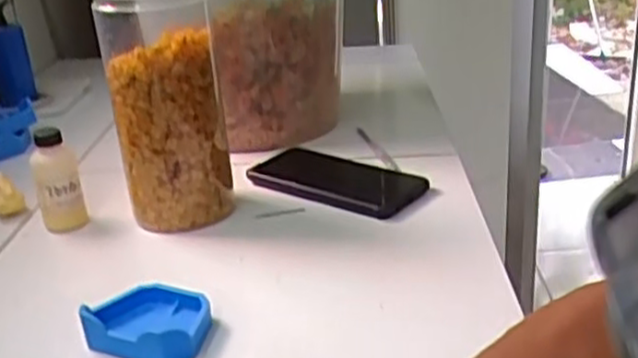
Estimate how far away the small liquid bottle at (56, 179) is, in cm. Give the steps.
Edges: (45, 126), (67, 232)
True size ≈ 9.1 cm
Size in pixels = √((67 - 45)² + (232 - 126)²) = 108 px
Focal length ≈ 730 px
Depth = focal length × true size / size in pixels = 730 × 9.1 / 108 = 61.5 cm
